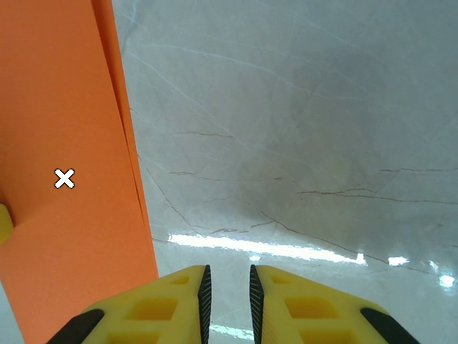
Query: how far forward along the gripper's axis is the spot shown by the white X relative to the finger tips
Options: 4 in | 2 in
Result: 2 in
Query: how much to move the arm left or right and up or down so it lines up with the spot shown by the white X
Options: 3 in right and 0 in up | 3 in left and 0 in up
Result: 3 in left and 0 in up
